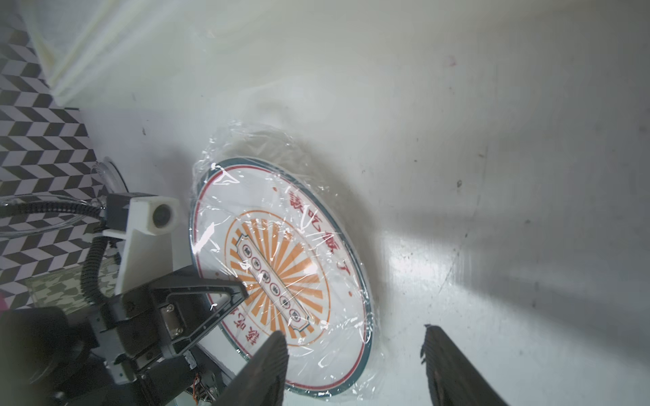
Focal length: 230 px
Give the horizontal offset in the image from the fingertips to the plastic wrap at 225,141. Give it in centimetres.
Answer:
9.1 centimetres left
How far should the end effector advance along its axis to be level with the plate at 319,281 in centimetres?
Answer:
5.6 centimetres
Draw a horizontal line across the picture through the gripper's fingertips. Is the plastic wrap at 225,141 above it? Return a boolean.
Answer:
True
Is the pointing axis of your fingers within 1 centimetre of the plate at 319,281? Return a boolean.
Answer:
False
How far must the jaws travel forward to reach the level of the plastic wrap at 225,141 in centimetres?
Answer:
12.7 centimetres
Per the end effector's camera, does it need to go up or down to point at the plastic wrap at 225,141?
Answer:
Up
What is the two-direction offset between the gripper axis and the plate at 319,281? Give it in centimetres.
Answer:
1.3 centimetres left, then 2.4 centimetres down
